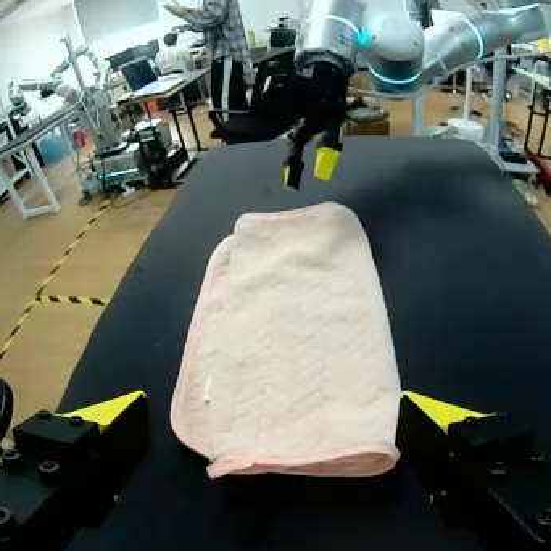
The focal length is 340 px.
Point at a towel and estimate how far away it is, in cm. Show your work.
Pixel: (295, 343)
Opposite edges: (186, 340), (393, 338)
Span in the image = sqrt((393 - 186)^2 + (340 - 338)^2) = 207 px
True span ≈ 22.2 cm
Distance from the camera = focal length * true span / span in the image = 340 * 22.2 / 207 = 36.5 cm
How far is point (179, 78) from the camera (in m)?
2.111
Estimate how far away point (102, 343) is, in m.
0.388
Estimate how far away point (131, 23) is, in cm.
362.8
